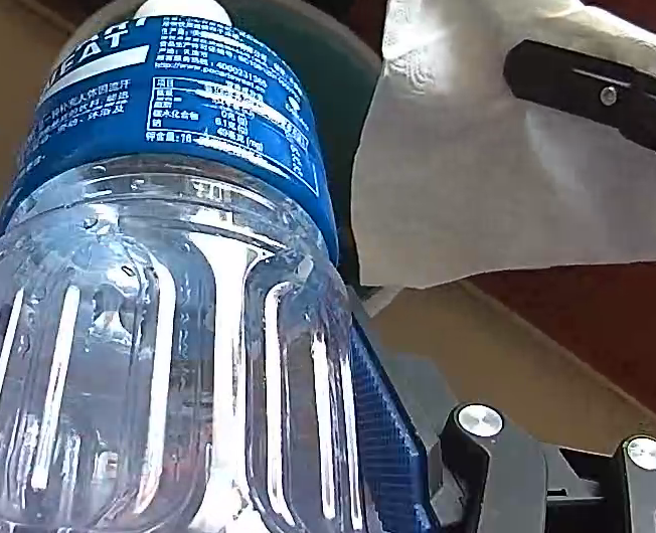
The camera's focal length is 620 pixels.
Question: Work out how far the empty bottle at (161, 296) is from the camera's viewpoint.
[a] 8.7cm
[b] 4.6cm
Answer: a

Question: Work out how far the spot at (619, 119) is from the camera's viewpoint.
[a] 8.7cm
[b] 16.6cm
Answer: b

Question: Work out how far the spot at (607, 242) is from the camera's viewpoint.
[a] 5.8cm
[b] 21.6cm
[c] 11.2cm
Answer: b

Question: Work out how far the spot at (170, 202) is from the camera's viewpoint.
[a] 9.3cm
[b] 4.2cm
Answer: a

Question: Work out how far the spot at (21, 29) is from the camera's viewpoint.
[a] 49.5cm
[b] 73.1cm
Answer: b

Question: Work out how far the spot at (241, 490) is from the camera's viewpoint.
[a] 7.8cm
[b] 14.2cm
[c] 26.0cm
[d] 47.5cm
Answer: a

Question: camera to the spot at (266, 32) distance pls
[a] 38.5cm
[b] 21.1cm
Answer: a

